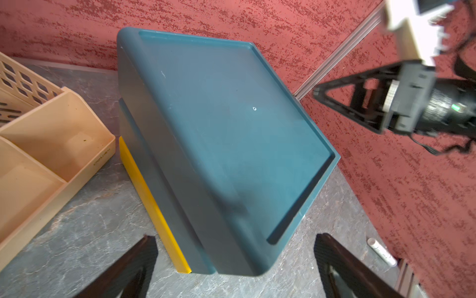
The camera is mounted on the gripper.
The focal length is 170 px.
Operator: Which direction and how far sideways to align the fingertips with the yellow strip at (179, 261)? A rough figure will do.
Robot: The off-center distance of the yellow strip from the gripper centerline is 0.08 metres to the left.
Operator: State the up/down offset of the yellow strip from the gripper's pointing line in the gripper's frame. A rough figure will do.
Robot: In the eye-in-hand camera, the up/down gap between the gripper's aim and the yellow strip is 0.14 metres down.
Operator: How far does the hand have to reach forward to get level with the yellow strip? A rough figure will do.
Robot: Projected onto the approach axis, the distance from the fingertips to the yellow strip comes to 0.08 metres.
